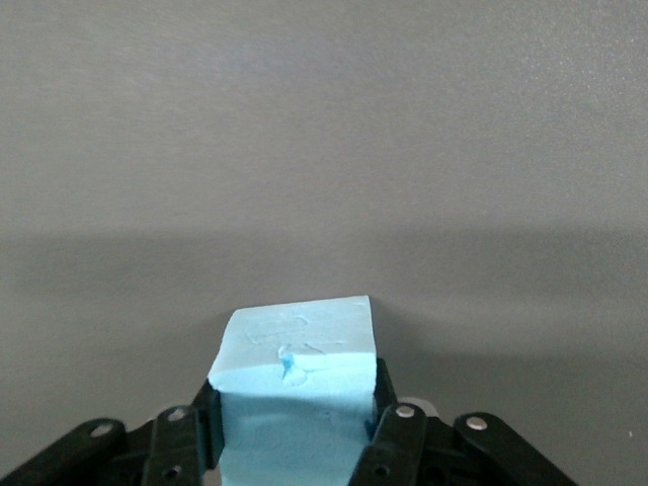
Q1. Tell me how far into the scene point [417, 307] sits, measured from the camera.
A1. 7 inches from the camera.

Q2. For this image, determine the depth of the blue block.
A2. I'd estimate 5 inches.

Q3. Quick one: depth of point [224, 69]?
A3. 6 inches from the camera.

